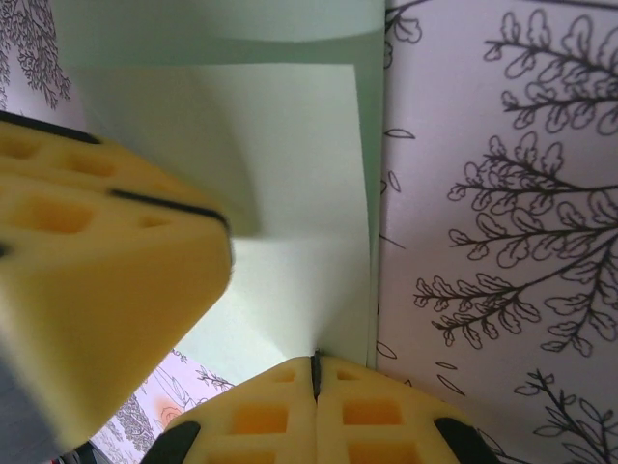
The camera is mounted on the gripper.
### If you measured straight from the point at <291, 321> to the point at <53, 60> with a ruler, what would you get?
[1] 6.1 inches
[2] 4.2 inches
[2]

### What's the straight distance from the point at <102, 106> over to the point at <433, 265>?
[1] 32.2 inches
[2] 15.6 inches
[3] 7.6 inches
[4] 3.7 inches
[4]

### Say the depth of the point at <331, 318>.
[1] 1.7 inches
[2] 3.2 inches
[2]

